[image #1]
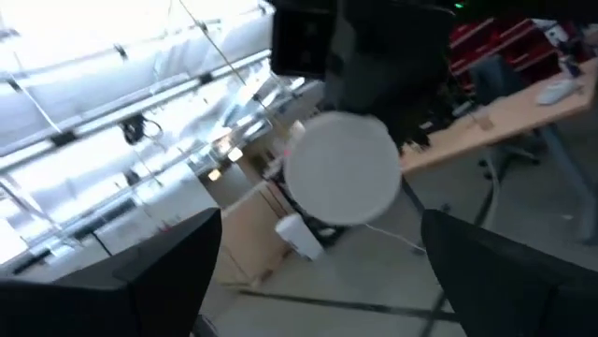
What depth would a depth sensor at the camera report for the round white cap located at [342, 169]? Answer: Maybe 0.115 m.
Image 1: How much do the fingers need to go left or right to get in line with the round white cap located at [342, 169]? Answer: About 0.006 m right.
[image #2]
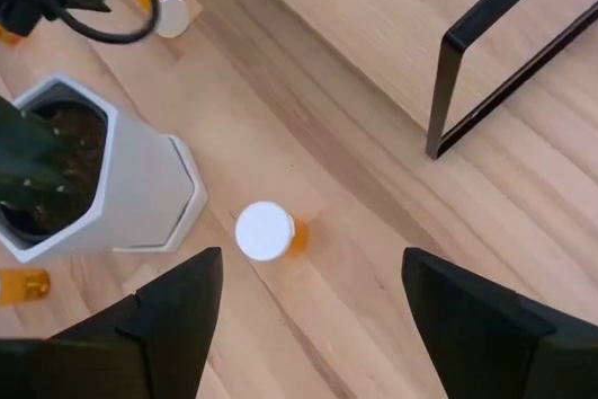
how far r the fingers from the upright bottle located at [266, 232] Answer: The gap is 0.170 m.
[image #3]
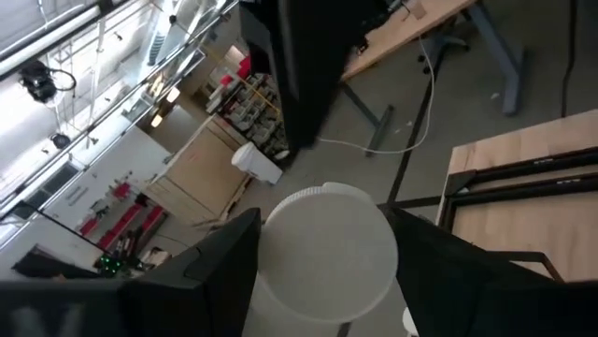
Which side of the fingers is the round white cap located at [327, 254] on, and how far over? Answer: Probably 0.002 m left.
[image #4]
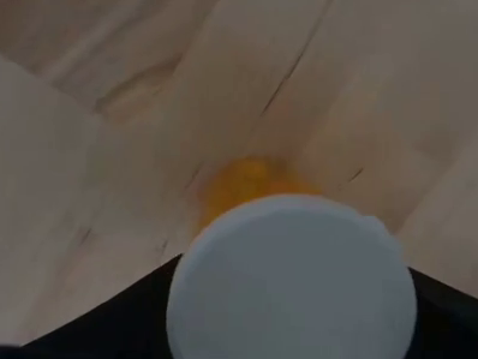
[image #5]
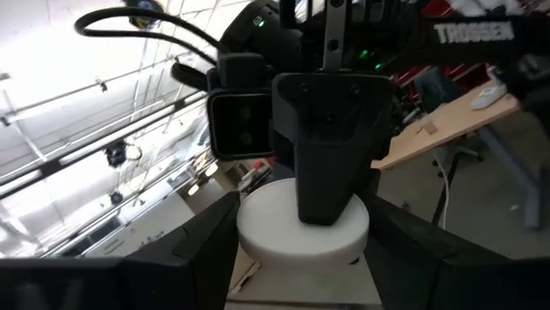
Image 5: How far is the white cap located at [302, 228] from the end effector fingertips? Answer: Roughly 0.020 m.
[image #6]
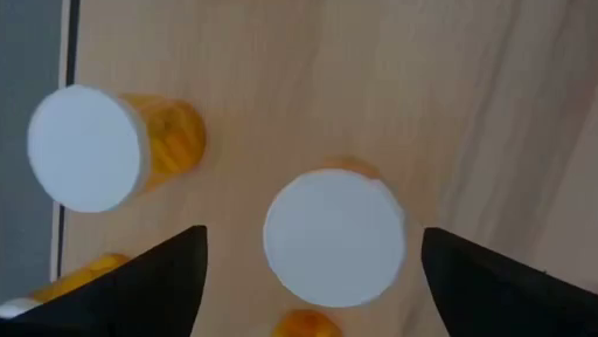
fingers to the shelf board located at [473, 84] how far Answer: 0.144 m.
